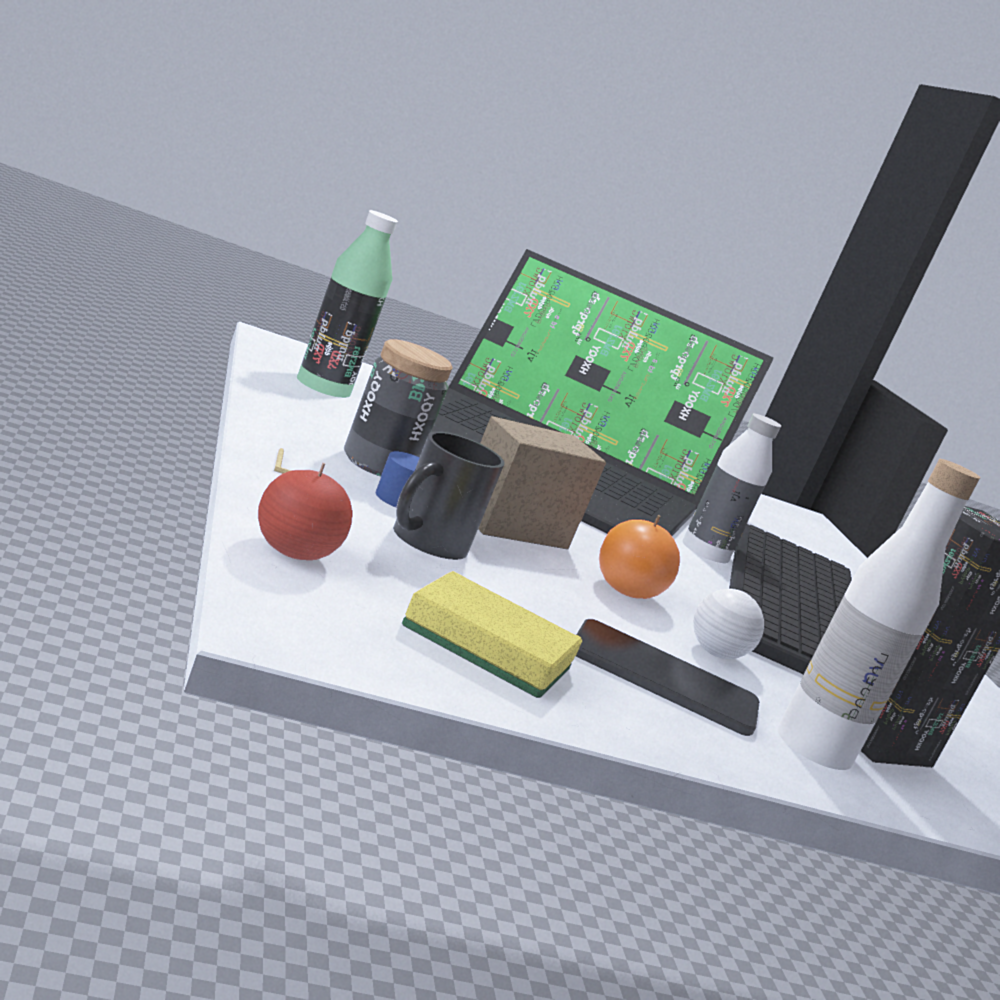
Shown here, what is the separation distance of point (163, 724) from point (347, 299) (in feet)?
3.003

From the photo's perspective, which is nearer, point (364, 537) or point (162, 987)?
point (364, 537)

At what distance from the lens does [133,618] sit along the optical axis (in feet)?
7.234

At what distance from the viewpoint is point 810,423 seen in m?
4.295

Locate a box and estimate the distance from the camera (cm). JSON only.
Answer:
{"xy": [539, 484], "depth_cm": 111.2}

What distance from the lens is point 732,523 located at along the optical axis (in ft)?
4.215

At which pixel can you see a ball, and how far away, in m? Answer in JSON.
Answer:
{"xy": [728, 623], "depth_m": 1.020}

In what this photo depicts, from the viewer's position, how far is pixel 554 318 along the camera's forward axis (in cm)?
150.6

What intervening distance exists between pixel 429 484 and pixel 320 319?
373 mm

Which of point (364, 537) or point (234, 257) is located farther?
point (234, 257)

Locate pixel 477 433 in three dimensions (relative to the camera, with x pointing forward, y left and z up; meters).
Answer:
(1.361, 0.024, 0.070)

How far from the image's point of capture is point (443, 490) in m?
1.005

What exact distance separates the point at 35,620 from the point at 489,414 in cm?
101.3

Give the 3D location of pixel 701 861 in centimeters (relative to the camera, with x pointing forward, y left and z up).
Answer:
(217.0, -33.9, -60.9)

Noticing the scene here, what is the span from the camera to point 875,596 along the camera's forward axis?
0.896m

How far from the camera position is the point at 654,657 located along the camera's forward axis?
97.6 centimetres

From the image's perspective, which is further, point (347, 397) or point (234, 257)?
point (234, 257)

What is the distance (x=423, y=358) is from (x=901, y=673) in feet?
1.578

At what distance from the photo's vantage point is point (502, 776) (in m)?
2.181
